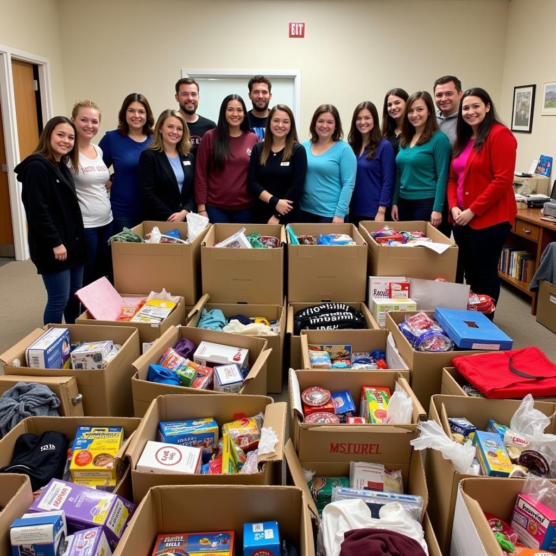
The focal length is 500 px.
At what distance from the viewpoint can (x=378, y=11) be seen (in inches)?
224

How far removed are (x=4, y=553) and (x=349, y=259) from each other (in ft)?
6.16

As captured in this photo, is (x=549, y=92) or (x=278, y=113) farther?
(x=549, y=92)

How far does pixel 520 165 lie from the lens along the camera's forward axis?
5484 mm

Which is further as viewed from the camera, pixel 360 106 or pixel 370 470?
pixel 360 106

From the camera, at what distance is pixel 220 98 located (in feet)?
19.7

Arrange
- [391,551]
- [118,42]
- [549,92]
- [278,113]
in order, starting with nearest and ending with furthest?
[391,551] < [278,113] < [549,92] < [118,42]

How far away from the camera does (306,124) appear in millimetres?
6078

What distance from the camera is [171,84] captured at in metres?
5.90

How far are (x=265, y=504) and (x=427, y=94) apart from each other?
2.63m

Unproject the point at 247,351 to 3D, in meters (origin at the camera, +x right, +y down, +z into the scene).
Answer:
(-0.13, 0.32, 2.17)

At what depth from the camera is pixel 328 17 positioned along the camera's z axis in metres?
5.70

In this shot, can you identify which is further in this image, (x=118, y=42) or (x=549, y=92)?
(x=118, y=42)

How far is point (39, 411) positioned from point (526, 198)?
4318 millimetres

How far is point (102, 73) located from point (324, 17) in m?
2.65

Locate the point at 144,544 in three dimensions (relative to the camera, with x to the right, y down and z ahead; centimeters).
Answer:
(-34, 68, 127)

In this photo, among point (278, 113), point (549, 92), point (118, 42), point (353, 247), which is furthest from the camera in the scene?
point (118, 42)

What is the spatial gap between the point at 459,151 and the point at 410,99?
0.45 meters

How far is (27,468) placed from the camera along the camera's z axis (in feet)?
4.82

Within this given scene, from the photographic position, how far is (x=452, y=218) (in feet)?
10.4

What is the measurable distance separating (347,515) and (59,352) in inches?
52.4

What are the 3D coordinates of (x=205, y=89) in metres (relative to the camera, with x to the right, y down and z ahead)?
(-0.87, -2.26, 5.99)

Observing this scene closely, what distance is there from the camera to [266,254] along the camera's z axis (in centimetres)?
256
